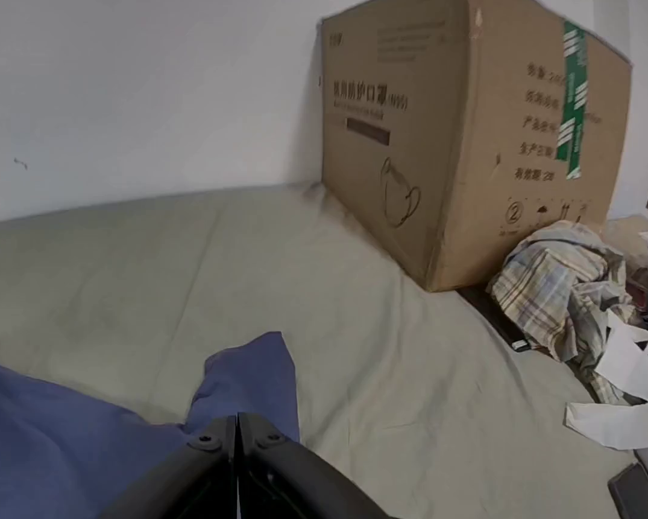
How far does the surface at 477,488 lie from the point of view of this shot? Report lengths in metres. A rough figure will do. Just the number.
0.27

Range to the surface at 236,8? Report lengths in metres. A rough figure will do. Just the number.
0.74

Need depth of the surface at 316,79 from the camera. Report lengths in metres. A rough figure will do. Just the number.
0.91

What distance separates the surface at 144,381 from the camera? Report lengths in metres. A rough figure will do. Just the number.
0.34

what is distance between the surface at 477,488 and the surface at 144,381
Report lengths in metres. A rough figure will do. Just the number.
0.38

